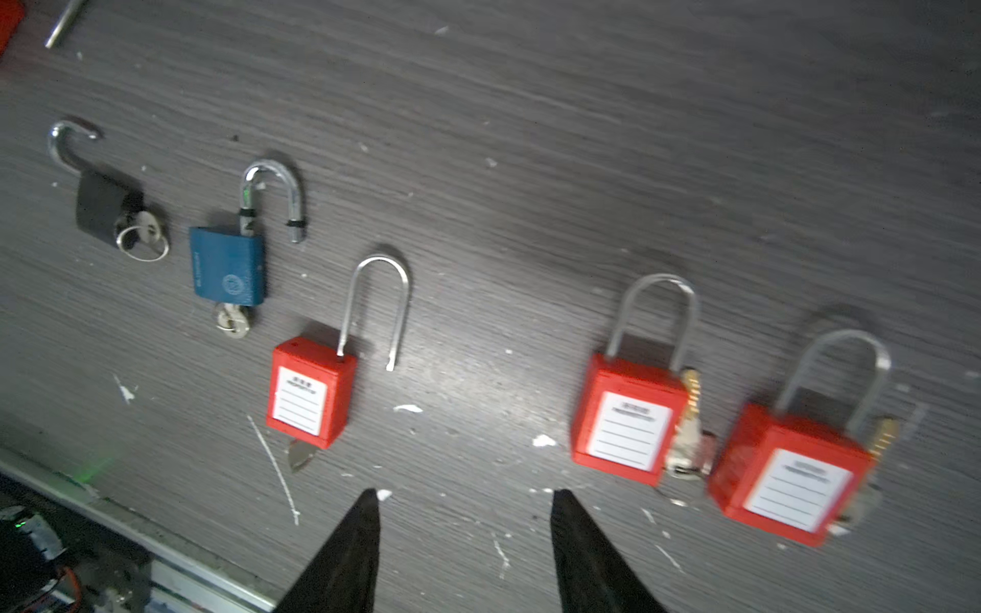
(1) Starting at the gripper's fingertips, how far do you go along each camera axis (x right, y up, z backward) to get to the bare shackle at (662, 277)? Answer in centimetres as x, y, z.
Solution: (7.9, 6.3, -4.6)
